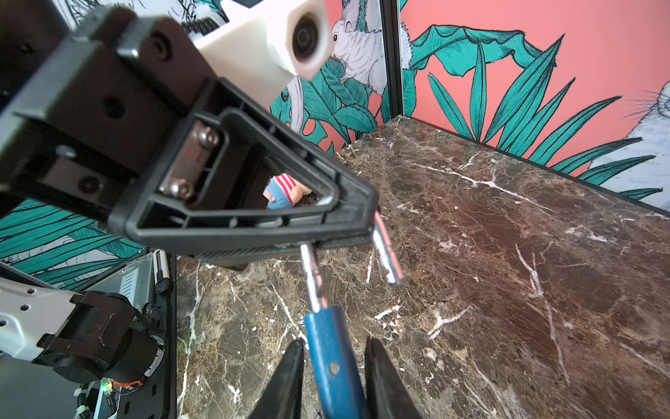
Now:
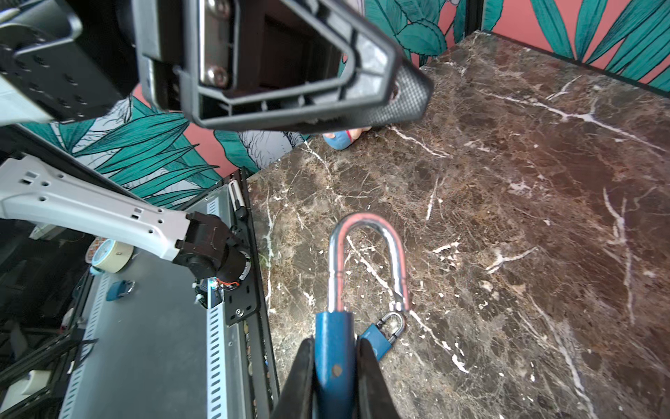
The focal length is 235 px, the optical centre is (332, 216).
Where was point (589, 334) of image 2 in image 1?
[534, 401]
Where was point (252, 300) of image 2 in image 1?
[158, 405]
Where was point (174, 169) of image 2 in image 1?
[83, 237]
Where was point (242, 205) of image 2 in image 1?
[165, 277]
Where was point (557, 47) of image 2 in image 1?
[460, 130]
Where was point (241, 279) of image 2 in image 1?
[147, 375]
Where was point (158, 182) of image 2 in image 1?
[58, 253]
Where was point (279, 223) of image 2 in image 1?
[208, 296]
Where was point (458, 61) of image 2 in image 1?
[387, 137]
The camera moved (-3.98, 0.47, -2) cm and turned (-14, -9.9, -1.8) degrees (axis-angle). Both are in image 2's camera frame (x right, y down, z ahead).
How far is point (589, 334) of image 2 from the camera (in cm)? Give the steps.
Same point in image 1: (534, 401)
Lens distortion: small, but non-square pixels can throw off triangulation
Depth: about 26.0 cm
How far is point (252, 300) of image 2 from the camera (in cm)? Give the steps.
Same point in image 1: (158, 405)
Lens distortion: small, but non-square pixels can throw off triangulation
Depth: about 43.8 cm
